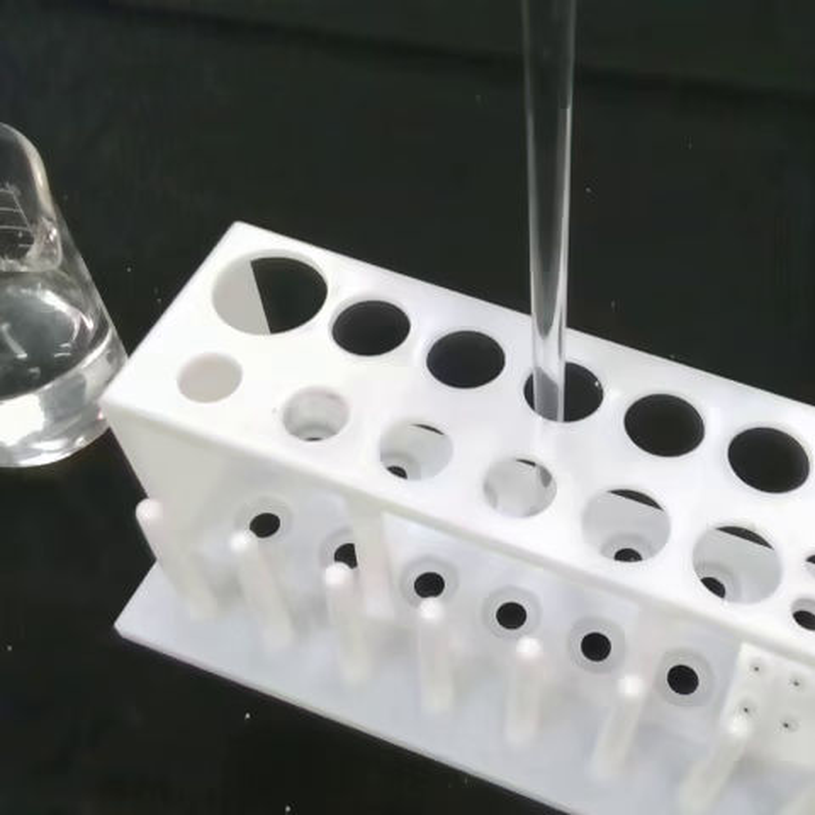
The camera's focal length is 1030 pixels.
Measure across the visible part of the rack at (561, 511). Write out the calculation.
Real span ≈ 13.1 cm
Opposite edges: (470, 771), (608, 341)
Span in pixels = √((608 - 470)² + (771 - 341)²) = 452 px
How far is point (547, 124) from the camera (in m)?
0.18
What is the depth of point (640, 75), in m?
0.49
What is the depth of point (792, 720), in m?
0.30
